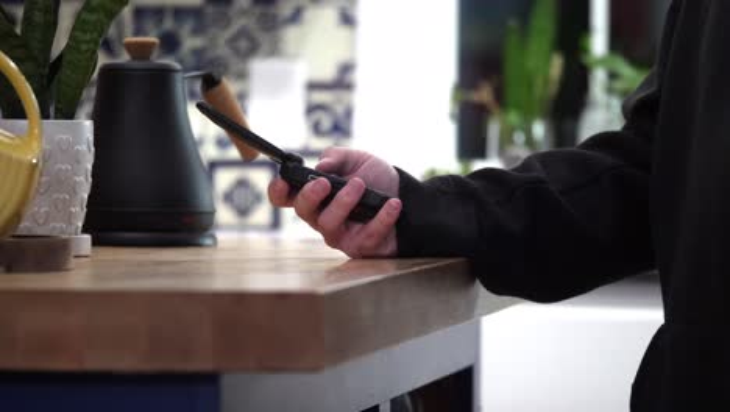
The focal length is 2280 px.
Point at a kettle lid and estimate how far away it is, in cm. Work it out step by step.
Pixel: (142, 56)
Edges: (105, 64), (181, 67)
Size in pixels = sqrt((181 - 105)**2 + (67 - 64)**2) = 76 px
Real size ~ 7.6 cm
Distance from the camera = focal length * real size / size in pixels = 2280 * 7.6 / 76 = 228.0 cm
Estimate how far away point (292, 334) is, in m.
1.508
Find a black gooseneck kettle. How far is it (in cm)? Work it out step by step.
Pixel: (150, 155)
Edges: (150, 38), (152, 245)
Size in pixels = sqrt((152 - 150)**2 + (245 - 38)**2) = 207 px
Real size ~ 20.1 cm
Distance from the camera = focal length * real size / size in pixels = 2280 * 20.1 / 207 = 221.4 cm
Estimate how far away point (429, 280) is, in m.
1.773
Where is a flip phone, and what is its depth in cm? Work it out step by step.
Pixel: (297, 166)
Edges: (195, 105), (376, 213)
Size in pixels = sqrt((376 - 195)**2 + (213 - 105)**2) = 211 px
Real size ~ 17.6 cm
Distance from the camera = focal length * real size / size in pixels = 2280 * 17.6 / 211 = 190.2 cm
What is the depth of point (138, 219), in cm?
218.9
